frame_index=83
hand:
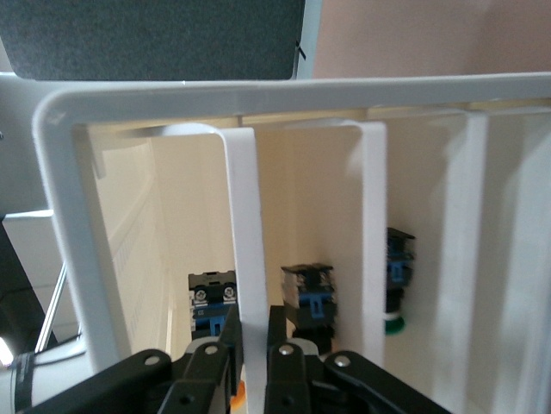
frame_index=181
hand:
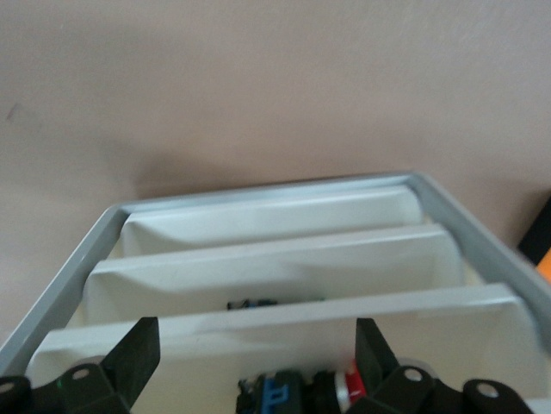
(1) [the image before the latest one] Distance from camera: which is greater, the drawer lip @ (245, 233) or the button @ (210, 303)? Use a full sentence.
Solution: Seen from the camera, of the drawer lip @ (245, 233) and the button @ (210, 303) the further one is the button.
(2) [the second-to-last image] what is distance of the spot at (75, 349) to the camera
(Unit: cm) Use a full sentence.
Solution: The spot at (75, 349) is at a depth of 52.2 cm.
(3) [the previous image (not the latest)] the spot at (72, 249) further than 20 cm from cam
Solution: nope
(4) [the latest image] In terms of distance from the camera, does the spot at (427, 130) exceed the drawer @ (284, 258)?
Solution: yep
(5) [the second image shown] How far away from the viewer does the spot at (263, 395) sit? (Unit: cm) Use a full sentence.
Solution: In camera coordinates, the spot at (263, 395) has a depth of 18.9 cm.
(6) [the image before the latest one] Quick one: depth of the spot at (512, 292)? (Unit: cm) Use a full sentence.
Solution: The distance between the lens and the spot at (512, 292) is 24.3 cm.
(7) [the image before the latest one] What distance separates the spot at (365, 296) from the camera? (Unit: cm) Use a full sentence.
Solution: Measured from the camera, the spot at (365, 296) is 17.6 cm away.
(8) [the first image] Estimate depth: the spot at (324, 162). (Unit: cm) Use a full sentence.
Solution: From where the picture was taken, the spot at (324, 162) is about 20.6 cm away.
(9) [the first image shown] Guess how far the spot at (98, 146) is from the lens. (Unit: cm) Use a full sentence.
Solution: From where the picture was taken, the spot at (98, 146) is about 14.9 cm away.
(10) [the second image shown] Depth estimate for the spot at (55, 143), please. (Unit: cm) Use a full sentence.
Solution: From where the picture was taken, the spot at (55, 143) is about 28.3 cm away.
